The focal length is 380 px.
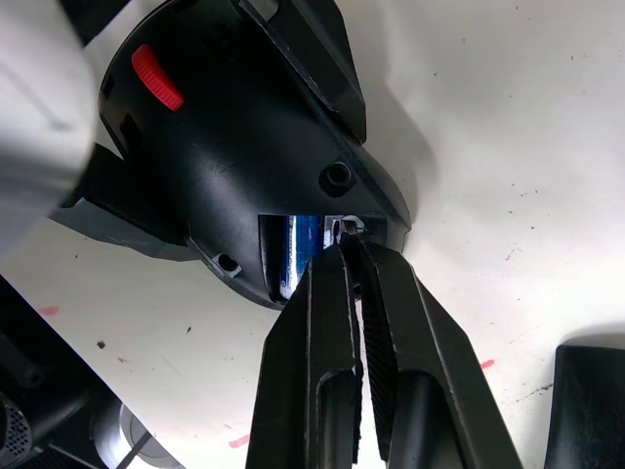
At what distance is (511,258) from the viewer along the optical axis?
0.436 ft

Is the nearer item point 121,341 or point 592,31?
point 592,31

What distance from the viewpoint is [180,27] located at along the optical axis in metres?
0.106

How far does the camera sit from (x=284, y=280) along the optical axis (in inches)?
5.00

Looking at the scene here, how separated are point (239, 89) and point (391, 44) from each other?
0.050m

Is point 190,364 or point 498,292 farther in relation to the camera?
point 190,364

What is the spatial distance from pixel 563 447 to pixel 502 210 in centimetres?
9.0

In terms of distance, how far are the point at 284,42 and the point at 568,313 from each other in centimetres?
13.2

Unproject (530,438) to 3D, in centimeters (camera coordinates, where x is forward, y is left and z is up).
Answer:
(15.6, -9.0, -8.5)

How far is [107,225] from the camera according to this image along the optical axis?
0.107 metres

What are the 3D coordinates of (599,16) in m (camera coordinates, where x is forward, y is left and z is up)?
(0.109, -0.082, 0.062)

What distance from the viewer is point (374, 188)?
110mm

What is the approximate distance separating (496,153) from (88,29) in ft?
0.384

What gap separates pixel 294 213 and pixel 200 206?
0.029 m

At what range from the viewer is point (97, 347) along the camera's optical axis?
17.1 centimetres

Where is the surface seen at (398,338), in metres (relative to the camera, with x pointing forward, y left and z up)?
(0.063, -0.014, -0.018)

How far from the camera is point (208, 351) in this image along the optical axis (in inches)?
6.54

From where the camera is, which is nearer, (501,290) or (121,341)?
(501,290)

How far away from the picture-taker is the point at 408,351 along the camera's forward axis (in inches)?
2.42

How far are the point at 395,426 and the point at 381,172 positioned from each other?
0.246 ft

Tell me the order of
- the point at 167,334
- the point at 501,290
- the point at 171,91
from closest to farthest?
1. the point at 171,91
2. the point at 501,290
3. the point at 167,334

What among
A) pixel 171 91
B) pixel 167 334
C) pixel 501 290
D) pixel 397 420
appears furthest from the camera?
pixel 167 334

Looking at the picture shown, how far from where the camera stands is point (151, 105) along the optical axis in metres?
0.110
